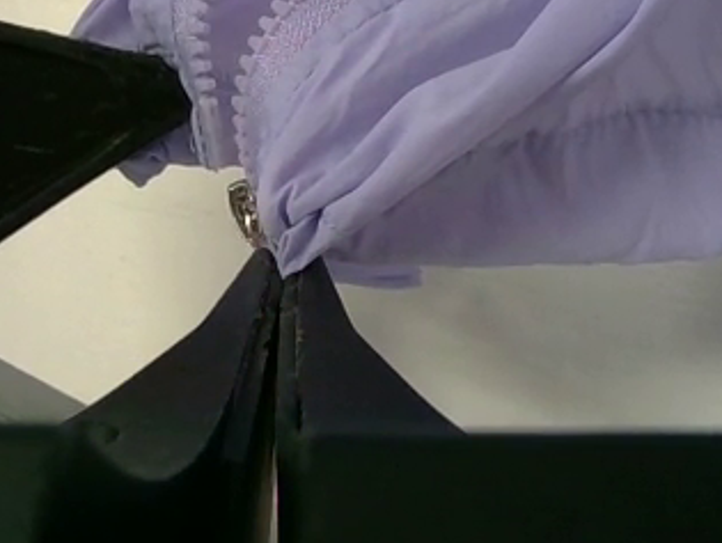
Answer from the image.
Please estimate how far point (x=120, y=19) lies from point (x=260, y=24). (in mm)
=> 28 mm or so.
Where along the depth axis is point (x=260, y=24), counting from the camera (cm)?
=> Looks like 16.2 cm.
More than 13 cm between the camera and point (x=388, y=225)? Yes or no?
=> yes
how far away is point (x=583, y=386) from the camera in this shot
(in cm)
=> Looks like 24.7 cm.
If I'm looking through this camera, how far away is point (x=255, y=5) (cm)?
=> 16.3 cm, roughly.
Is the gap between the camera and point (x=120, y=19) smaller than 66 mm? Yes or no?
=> no
